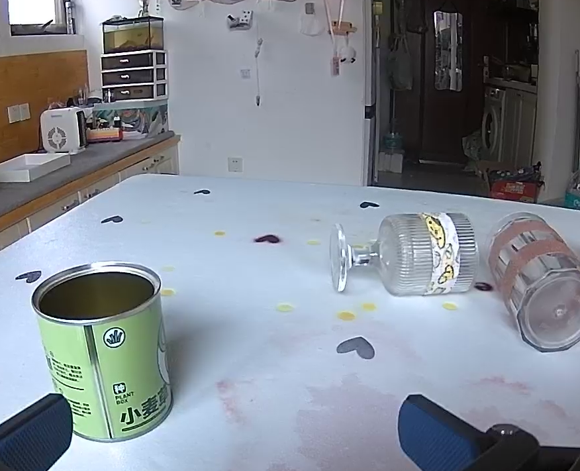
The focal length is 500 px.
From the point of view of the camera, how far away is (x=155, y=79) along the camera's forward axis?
8.355 feet

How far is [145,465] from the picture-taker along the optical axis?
0.235 metres

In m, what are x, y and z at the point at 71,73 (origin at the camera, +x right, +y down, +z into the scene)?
(-1.228, -0.966, 2.552)

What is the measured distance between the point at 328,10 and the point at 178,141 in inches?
43.76

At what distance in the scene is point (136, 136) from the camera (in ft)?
8.113

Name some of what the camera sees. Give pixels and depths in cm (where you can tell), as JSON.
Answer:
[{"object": "stemmed ribbed glass", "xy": [419, 252]}, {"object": "green tin can", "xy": [104, 350], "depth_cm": 22.8}, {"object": "white table", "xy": [250, 470], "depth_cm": 23.7}]

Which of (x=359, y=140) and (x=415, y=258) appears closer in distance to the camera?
(x=415, y=258)

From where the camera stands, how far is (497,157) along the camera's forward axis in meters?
3.579

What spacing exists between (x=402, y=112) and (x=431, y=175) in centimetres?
73.3

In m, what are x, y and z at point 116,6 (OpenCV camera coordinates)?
(-0.971, -1.366, 2.544)

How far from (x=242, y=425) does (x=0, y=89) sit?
7.642 ft

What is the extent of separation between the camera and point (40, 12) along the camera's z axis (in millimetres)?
2318

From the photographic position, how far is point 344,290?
436 mm

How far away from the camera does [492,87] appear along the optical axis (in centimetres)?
381.3

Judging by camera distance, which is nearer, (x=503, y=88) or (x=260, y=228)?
(x=260, y=228)

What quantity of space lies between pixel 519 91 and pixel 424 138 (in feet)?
4.527

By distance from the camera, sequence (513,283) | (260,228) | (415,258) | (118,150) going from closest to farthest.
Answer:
(513,283)
(415,258)
(260,228)
(118,150)

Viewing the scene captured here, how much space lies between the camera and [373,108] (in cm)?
274.0
